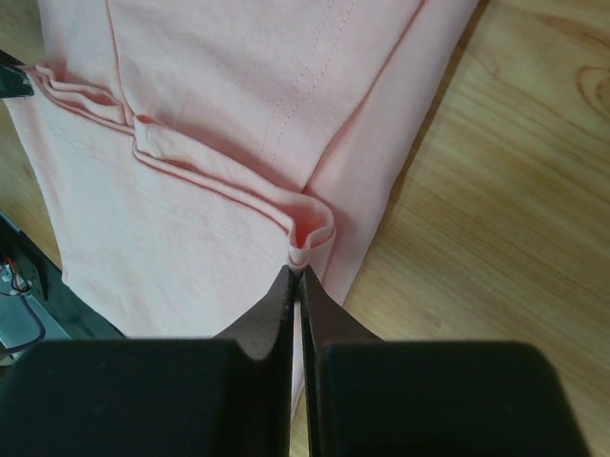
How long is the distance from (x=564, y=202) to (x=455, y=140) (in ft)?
0.119

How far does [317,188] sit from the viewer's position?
0.148 m

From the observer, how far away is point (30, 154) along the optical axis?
250 millimetres

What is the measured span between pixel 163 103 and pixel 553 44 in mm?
153

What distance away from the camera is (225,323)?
0.219 meters

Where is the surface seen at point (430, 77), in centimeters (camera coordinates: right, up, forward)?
(3.9, 4.5, 11.1)

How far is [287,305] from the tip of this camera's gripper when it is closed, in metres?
0.046

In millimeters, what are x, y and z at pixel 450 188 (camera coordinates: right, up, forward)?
(50, 13, 124)

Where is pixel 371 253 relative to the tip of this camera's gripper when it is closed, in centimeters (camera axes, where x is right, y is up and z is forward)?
(3.0, 0.9, 0.5)

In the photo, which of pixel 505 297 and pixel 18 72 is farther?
pixel 18 72

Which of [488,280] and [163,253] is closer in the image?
[488,280]

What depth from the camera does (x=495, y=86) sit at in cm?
10.5

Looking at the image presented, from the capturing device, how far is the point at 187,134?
172mm

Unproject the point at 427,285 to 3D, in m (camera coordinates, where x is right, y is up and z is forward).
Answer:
(0.050, -0.023, 0.145)

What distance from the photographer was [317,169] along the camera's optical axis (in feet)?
0.472

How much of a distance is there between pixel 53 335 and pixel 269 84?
0.549 meters

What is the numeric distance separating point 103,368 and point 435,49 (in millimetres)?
114

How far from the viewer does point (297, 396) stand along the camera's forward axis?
20.2 cm

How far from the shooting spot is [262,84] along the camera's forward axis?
0.141 metres

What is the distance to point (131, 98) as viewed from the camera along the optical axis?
0.183m

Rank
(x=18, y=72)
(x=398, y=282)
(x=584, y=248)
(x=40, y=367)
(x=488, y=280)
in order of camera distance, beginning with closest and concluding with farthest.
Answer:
(x=40, y=367) < (x=584, y=248) < (x=488, y=280) < (x=398, y=282) < (x=18, y=72)

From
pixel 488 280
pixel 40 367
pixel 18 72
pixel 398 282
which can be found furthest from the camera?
pixel 18 72

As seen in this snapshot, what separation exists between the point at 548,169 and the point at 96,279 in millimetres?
306

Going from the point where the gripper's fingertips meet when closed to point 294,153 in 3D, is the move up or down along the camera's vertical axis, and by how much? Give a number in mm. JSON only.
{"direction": "up", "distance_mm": 49}

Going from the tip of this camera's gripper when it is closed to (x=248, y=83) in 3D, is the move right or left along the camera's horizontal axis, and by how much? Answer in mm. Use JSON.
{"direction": "left", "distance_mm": 20}

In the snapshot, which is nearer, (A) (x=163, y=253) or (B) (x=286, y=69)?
(B) (x=286, y=69)

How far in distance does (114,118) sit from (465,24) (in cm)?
17.3
